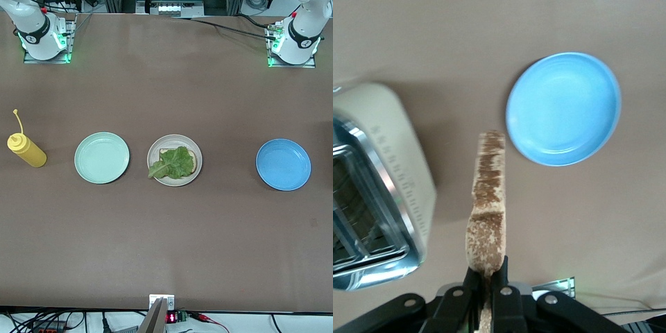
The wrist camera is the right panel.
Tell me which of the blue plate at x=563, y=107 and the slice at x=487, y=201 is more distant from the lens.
blue plate
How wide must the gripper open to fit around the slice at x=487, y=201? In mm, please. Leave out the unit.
17
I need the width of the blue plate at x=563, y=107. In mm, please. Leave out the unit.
205
